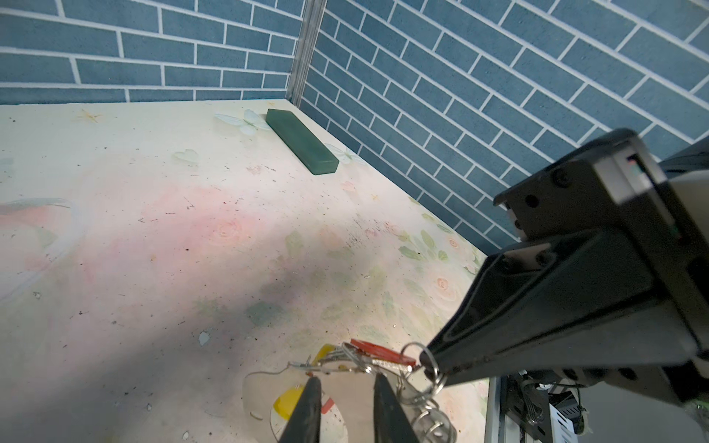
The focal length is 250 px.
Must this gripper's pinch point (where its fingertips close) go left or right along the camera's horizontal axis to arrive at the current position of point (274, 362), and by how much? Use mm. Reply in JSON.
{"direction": "left", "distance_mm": 71}

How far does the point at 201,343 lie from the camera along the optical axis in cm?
23.9

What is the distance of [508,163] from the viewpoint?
1.798 ft

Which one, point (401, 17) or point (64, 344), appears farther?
point (401, 17)

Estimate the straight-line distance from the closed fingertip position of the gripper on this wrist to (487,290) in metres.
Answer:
0.08

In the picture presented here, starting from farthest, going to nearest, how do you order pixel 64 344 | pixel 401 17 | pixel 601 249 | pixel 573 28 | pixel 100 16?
pixel 401 17, pixel 573 28, pixel 100 16, pixel 64 344, pixel 601 249

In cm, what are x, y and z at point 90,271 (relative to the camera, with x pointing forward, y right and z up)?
(24.1, -24.6, -2.5)

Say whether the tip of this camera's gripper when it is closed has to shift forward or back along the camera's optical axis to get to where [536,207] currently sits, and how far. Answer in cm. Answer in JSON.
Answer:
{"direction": "forward", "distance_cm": 2.0}

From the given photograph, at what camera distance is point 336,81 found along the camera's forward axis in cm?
67.3

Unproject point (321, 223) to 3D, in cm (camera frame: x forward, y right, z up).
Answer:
(41.7, -4.0, 2.8)

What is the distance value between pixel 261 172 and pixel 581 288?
44.3cm

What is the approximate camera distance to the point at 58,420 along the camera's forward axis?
174mm

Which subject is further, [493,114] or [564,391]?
[493,114]

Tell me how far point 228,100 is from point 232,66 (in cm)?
6.9

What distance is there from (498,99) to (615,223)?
0.56 m

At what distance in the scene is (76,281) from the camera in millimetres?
231

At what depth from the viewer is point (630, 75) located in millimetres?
415

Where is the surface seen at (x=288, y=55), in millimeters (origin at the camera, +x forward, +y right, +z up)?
(655, -148, 459)

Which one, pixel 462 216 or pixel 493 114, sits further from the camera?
pixel 462 216

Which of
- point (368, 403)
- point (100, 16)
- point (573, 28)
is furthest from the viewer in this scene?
point (573, 28)

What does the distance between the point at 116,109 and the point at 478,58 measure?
26.08 inches

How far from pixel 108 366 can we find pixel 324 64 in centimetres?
73.0

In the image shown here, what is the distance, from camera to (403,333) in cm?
34.2

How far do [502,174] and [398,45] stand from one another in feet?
1.19

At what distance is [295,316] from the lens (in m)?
0.29

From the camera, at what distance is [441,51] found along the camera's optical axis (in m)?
0.53

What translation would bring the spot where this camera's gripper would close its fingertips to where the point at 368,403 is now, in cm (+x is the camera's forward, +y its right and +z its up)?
(0.8, 1.1, -1.1)
